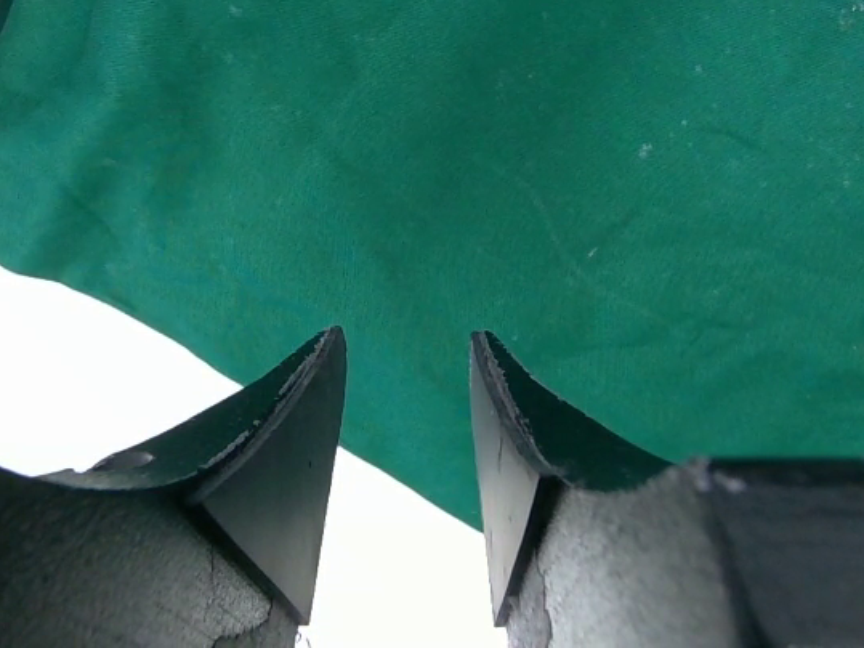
Check: the green cloth located at (619, 127) lies to the left of the end effector? Reply YES or NO.
NO
What advance is still needed to bring the fingertips level with the green cloth located at (619, 127)? Tell me briefly.
About 3.6 in, forward only.
